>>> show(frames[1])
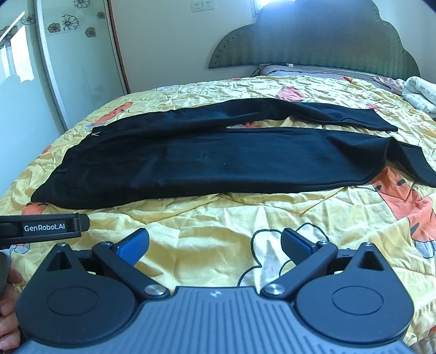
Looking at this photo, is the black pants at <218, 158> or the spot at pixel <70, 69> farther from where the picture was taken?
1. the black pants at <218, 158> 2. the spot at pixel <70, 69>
2
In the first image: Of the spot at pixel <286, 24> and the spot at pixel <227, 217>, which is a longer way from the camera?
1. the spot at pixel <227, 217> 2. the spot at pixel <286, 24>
2
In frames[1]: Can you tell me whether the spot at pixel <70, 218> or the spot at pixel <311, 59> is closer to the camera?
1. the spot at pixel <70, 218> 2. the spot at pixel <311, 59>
1
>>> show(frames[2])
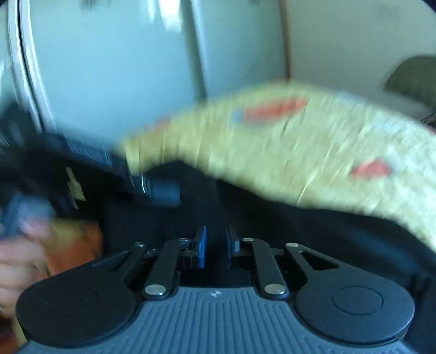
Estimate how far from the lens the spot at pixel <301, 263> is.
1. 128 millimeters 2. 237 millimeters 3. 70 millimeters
3
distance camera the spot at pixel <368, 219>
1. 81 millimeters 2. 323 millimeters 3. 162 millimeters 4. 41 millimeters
3
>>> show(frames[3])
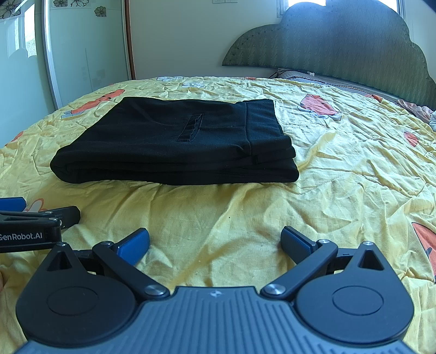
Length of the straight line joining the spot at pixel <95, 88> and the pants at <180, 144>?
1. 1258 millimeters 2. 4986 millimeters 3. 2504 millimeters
1
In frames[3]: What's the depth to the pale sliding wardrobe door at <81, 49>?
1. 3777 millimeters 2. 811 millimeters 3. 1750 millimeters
2
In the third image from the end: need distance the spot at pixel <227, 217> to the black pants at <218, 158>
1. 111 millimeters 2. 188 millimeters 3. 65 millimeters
1
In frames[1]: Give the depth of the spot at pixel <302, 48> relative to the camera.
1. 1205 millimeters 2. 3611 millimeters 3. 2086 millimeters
1
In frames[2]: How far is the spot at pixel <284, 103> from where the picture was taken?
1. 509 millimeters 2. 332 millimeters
1
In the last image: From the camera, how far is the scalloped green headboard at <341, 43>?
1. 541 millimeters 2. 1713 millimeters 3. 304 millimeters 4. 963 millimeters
4
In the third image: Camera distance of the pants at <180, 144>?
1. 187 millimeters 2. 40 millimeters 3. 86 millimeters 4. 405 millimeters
1
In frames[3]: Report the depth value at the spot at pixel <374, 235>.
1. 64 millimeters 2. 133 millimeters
2
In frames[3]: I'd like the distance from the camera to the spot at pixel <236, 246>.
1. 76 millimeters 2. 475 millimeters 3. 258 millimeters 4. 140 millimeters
4
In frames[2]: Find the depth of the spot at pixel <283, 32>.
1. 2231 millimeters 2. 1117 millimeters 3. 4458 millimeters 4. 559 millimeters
2
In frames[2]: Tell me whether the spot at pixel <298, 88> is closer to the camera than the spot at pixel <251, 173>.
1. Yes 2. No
2
